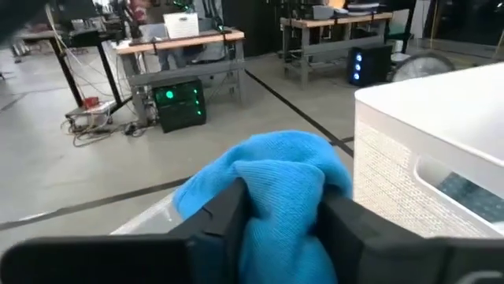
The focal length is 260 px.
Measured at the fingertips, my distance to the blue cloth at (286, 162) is 2.7 cm.
